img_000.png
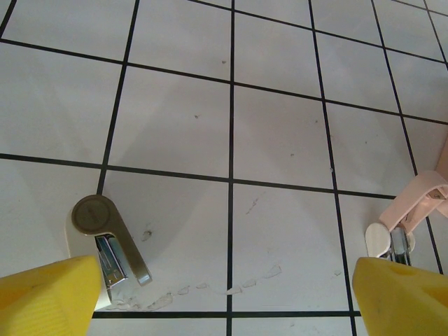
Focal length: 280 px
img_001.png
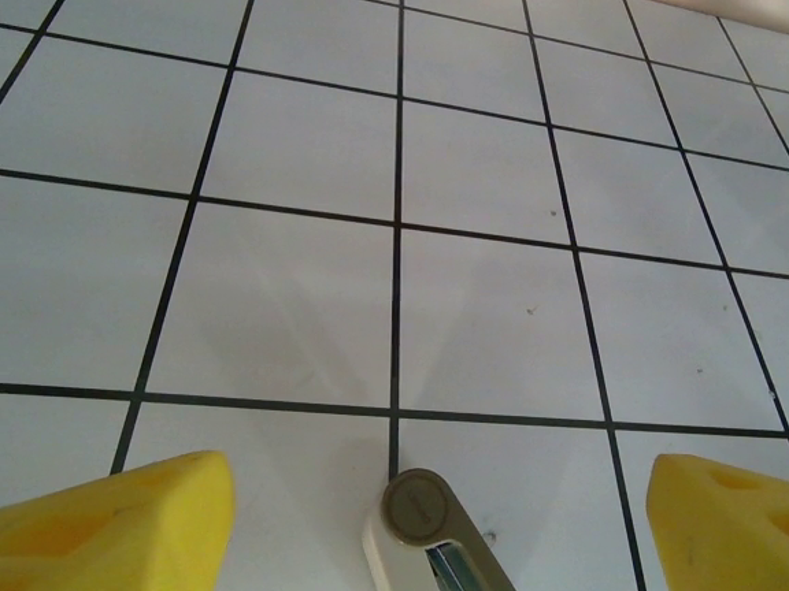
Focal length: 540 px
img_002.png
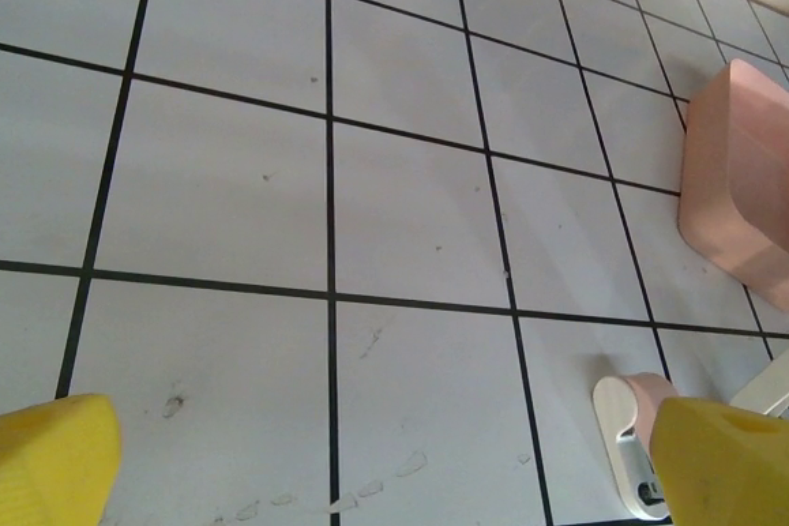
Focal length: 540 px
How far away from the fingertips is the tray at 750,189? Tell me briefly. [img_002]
Distance from the fingertips to the tray at 750,189: 44.5 cm.
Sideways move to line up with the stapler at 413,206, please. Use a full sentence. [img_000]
Centering the tool tip on the stapler at 413,206 calls for a sideways translation of 14.1 cm right.
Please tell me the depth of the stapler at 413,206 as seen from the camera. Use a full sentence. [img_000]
The distance between the lens and the stapler at 413,206 is 20.6 cm.
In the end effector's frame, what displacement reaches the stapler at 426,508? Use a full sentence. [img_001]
The displacement from the fingertips to the stapler at 426,508 in the end-effector frame is 0.4 cm left, 7.7 cm down and 6.1 cm forward.
